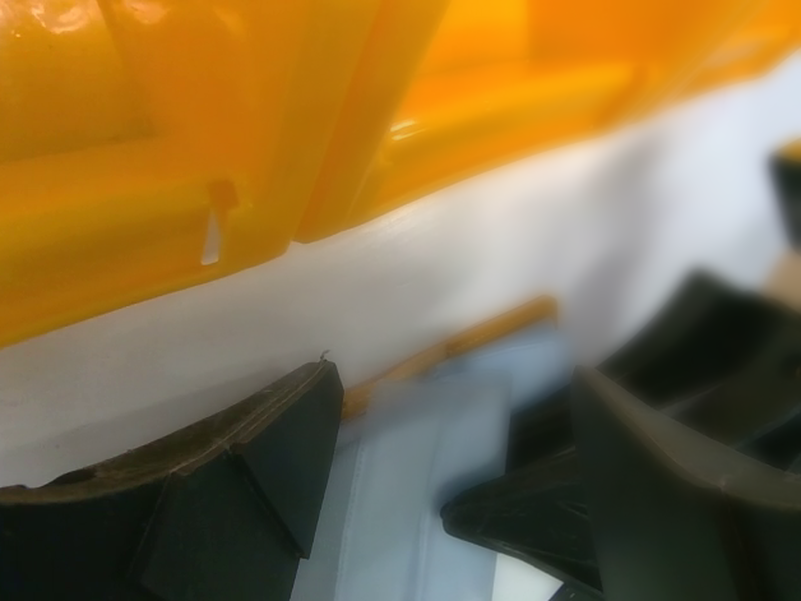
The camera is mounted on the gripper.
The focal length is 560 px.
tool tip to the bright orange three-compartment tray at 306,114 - 0.09 meters.
